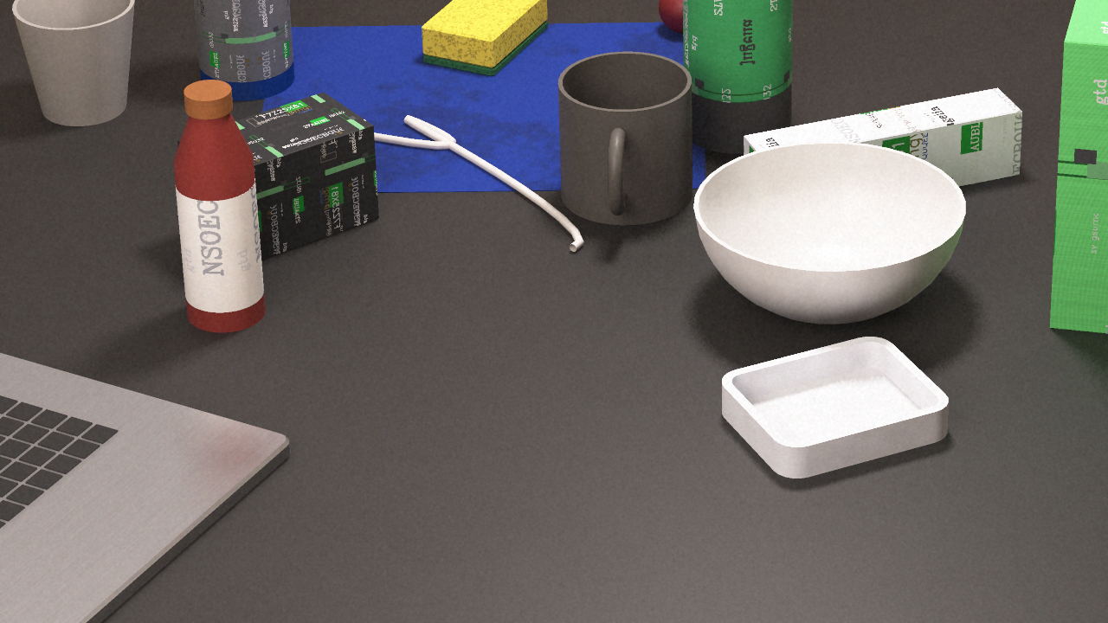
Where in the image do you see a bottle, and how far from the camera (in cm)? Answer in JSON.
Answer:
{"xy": [217, 214], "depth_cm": 227.0}

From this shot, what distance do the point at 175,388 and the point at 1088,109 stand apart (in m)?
0.595

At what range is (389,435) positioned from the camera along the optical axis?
7.220 feet

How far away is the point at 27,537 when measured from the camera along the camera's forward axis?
209.2cm

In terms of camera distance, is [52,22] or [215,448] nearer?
[215,448]

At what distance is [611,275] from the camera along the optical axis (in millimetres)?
2364

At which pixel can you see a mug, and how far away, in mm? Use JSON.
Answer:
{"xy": [626, 138], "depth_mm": 2388}

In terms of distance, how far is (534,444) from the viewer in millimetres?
2188

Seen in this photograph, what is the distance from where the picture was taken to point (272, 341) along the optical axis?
7.554 feet

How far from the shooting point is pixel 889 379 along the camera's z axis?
2236mm

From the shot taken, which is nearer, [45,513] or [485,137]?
[45,513]

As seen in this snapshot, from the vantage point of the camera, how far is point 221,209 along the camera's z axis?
226.8 centimetres

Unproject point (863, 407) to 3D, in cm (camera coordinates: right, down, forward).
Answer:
(19.1, 5.9, 220.8)

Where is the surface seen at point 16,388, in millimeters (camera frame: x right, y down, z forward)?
(-335, 48, 2237)

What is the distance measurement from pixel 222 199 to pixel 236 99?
34.3 cm

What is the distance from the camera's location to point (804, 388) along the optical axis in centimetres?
222.9

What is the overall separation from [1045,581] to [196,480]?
506mm

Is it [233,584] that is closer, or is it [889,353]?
[233,584]

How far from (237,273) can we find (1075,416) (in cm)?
53.9
